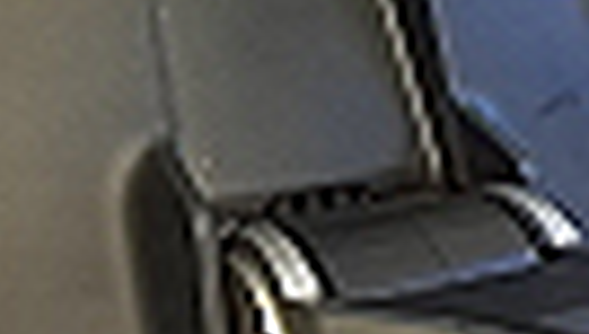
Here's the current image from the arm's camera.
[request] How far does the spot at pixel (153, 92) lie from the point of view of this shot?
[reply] Close to 43.6 centimetres.
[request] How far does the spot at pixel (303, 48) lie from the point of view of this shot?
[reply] Close to 52.4 centimetres.
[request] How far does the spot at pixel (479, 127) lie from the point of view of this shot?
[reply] Close to 53.6 centimetres.
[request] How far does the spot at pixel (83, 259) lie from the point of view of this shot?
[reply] Close to 41.0 centimetres.
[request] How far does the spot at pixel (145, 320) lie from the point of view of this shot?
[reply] Close to 41.1 centimetres.
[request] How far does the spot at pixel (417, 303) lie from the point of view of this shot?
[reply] Close to 36.8 centimetres.
